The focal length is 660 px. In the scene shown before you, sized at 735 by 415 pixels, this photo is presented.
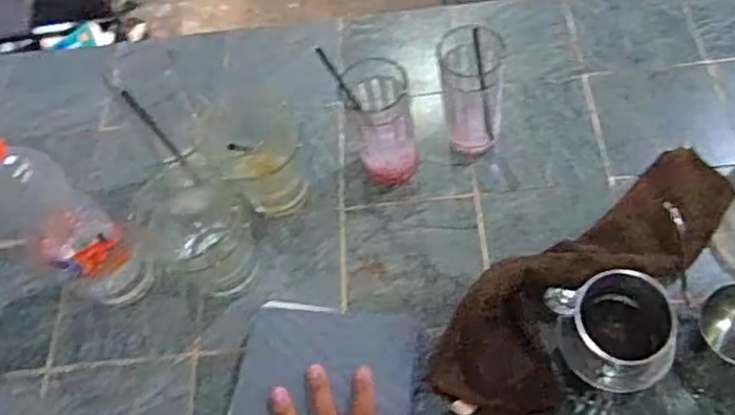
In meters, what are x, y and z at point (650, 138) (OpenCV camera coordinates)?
(0.326, -0.080, 0.728)

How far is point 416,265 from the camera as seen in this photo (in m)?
0.700

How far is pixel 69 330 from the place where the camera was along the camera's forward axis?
0.721m

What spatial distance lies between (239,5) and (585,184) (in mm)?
2104

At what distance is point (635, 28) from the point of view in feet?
2.662

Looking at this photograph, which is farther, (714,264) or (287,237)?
(287,237)

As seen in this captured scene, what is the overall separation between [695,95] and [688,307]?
0.288m

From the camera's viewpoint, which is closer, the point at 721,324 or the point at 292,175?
the point at 721,324

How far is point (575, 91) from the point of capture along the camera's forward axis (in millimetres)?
773

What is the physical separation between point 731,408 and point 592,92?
0.382 m

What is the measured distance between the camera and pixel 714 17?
31.46 inches

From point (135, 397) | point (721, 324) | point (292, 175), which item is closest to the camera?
point (721, 324)

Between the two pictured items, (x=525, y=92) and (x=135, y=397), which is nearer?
(x=135, y=397)

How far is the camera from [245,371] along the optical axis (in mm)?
644

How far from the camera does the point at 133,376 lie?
68.5 centimetres

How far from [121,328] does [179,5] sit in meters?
2.075

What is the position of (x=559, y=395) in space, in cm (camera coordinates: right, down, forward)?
(17.9, 17.5, 60.5)

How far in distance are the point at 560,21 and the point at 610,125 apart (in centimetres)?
16.7

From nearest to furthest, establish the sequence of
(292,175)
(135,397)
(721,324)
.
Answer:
(721,324)
(135,397)
(292,175)

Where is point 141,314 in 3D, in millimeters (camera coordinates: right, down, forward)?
(-231, 110, 711)

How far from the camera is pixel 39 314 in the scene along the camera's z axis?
29.12 inches

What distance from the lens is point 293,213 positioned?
747 mm

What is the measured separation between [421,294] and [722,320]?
0.285 m
